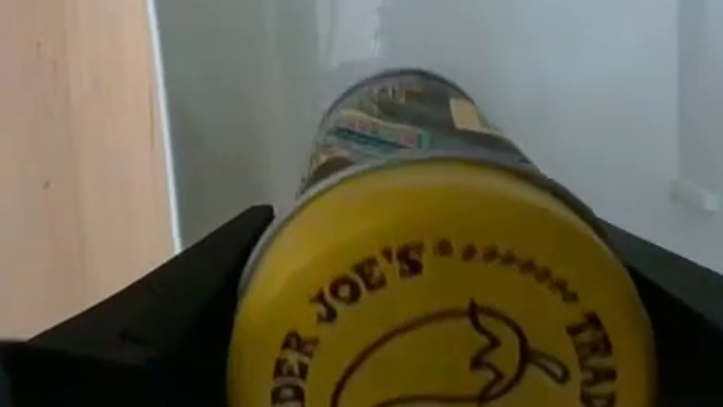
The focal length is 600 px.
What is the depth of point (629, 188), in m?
0.189
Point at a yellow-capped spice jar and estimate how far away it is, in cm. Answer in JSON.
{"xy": [443, 331], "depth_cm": 6.6}
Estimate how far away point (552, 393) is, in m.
0.068
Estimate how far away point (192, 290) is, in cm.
7.2
